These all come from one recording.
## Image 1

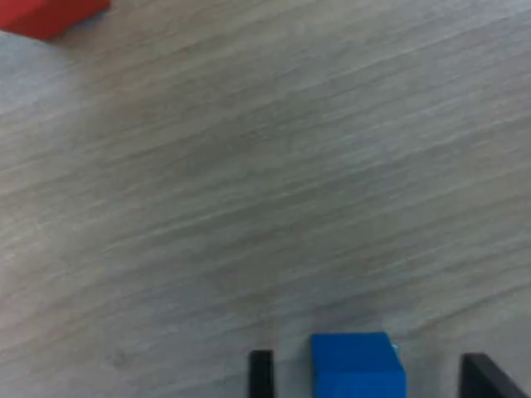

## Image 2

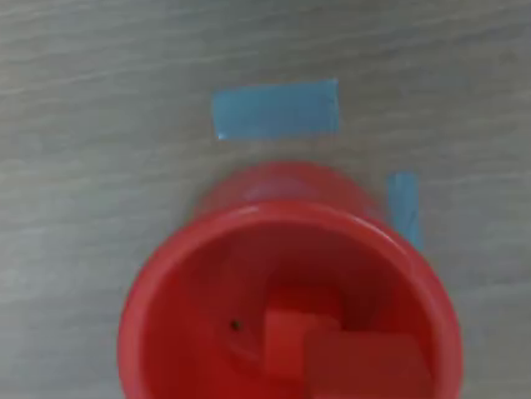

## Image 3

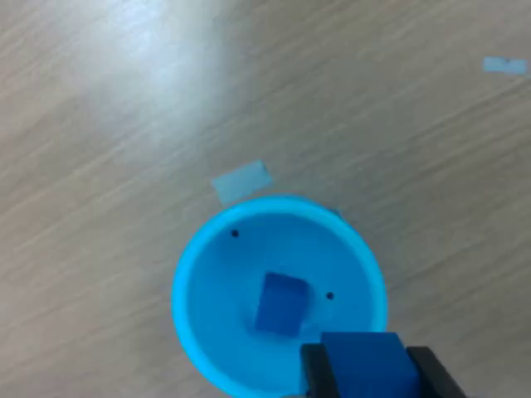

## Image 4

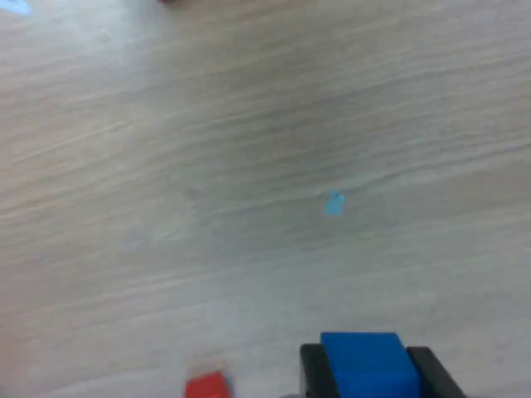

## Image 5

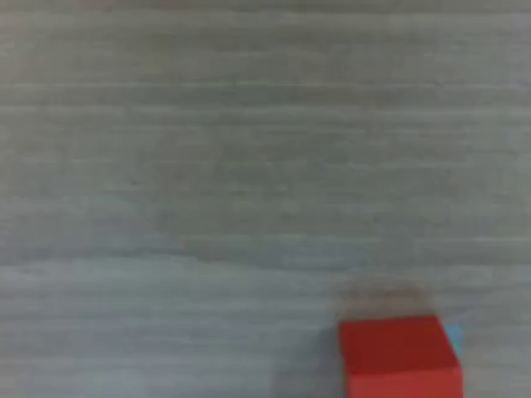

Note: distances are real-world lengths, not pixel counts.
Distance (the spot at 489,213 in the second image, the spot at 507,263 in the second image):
20 millimetres.
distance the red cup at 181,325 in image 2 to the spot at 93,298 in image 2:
51 millimetres.
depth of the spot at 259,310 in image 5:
191 millimetres.
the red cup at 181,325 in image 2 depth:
257 millimetres.
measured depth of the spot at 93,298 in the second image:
292 millimetres.
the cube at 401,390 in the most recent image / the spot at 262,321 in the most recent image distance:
41 millimetres.
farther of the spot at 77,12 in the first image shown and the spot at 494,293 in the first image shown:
The spot at 494,293 in the first image shown.
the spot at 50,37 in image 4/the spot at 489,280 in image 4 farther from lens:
The spot at 489,280 in image 4.
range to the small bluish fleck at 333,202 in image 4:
309 millimetres.
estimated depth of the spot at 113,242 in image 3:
312 millimetres.
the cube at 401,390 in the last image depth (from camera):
167 millimetres.
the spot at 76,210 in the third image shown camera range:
310 millimetres.
